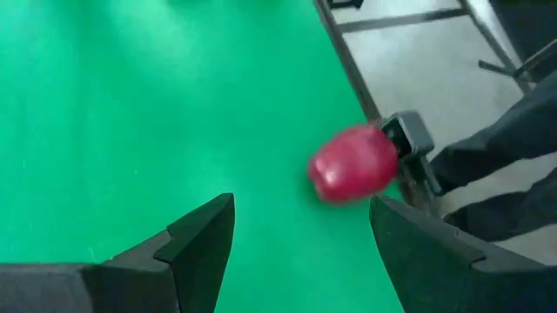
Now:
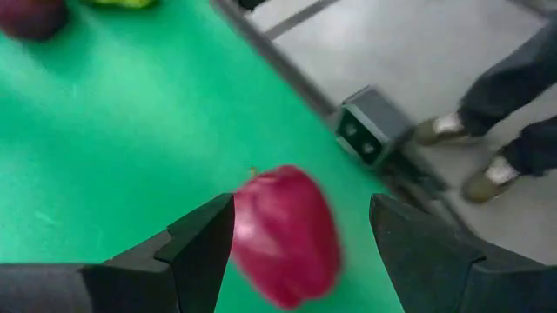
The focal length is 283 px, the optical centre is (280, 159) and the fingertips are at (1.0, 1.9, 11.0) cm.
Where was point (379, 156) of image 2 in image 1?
[405, 156]
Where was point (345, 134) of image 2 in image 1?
[386, 134]
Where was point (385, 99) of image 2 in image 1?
[422, 121]
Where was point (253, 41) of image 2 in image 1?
[329, 30]
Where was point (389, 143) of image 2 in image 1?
[416, 150]
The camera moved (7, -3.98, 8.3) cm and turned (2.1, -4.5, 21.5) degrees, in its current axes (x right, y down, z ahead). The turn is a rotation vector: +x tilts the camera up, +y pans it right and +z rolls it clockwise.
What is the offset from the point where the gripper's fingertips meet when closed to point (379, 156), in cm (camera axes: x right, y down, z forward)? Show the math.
In image 1: (405, 156)
Lens distortion: small
Without the rotation = (405, 156) rotated by (-2.1, 4.5, -21.5) degrees = (423, 115)
Parallax in x = 423 - 379 = 44 px
Pixels from centre = 423 - 280 = 143 px
Depth = (focal length * move right - pixels from centre * move ahead) / parallax = (283 * 7 - 143 * 8.3) / 44 = (1981 - 1186.9) / 44 = 794.1 / 44 = 18.0 cm
Right of the camera = (x - centre x) * depth / focal length = (379 - 280) * 18.0 / 283 = 6.3 cm
Down from the camera = (y - centre y) * depth / focal length = (156 - 159) * 18.0 / 283 = -0.2 cm
From the fingertips = (right, down, depth) - fingertips = (6.3, -0.2, 18.0) - (1.0, 1.9, 11.0) = (5.3, -2.1, 7.0) cm
Would closing now pinch that exact spot? no
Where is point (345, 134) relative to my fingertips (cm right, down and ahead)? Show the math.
In image 1: (386, 134)
Lens distortion: small
Without the rotation = (386, 134) rotated by (-2.1, 4.5, -21.5) degrees = (396, 101)
Parallax in x = 396 - 345 = 51 px
Pixels from centre = 396 - 280 = 116 px
Depth = (focal length * move right - pixels from centre * move ahead) / parallax = (283 * 7 - 116 * 8.3) / 51 = (1981 - 962.8) / 51 = 1018.2 / 51 = 20.0 cm
Right of the camera = (x - centre x) * depth / focal length = (345 - 280) * 20.0 / 283 = 4.6 cm
Down from the camera = (y - centre y) * depth / focal length = (134 - 159) * 20.0 / 283 = -1.8 cm
From the fingertips = (right, down, depth) - fingertips = (4.6, -1.8, 20.0) - (1.0, 1.9, 11.0) = (3.6, -3.7, 9.0) cm
Would closing now pinch that exact spot? no
